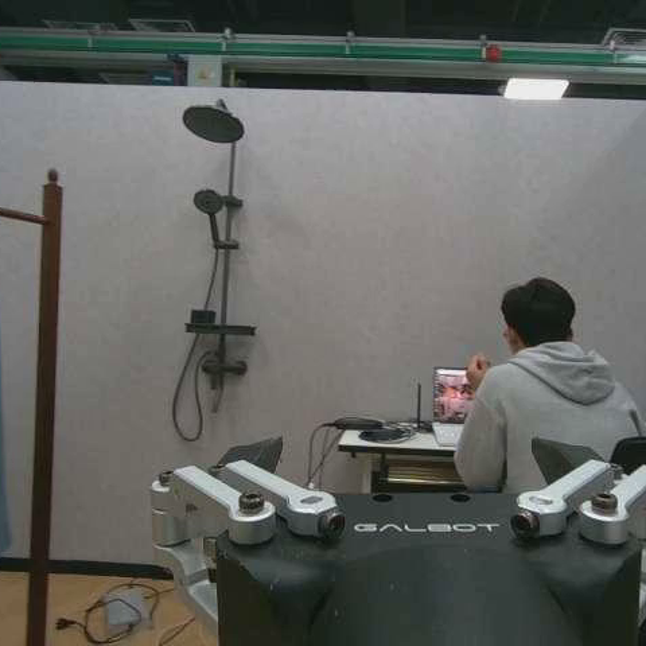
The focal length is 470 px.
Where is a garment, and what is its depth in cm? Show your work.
Location: (555, 390)
Edge pixels: (456, 463), (613, 378)
Span in the image = √((613 - 456)² + (463 - 378)²) = 179 px
Real span ≈ 42.9 cm
Depth = focal length × real span / span in the image = 470 × 42.9 / 179 = 112.6 cm
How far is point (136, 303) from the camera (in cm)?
198.3
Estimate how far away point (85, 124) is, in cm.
201.1
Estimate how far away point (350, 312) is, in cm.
196.3
